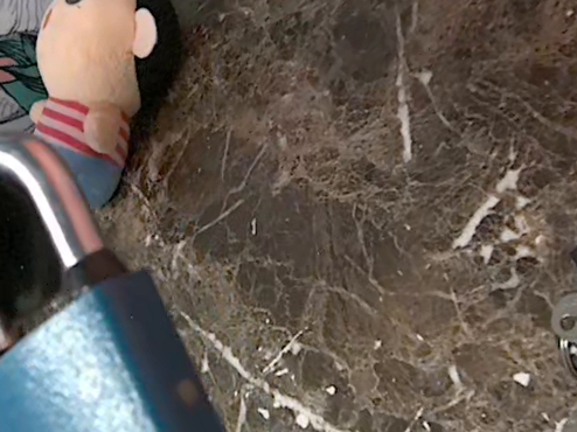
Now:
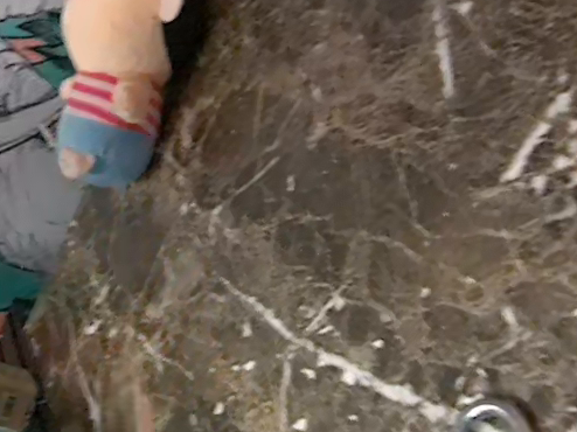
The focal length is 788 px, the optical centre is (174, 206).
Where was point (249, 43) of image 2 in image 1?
[218, 85]
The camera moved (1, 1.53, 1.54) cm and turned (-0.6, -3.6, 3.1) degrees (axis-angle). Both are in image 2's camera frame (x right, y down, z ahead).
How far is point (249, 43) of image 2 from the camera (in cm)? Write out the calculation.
In image 1: (218, 85)
Lens distortion: small, but non-square pixels can throw off triangulation
Depth ≈ 52.4 cm
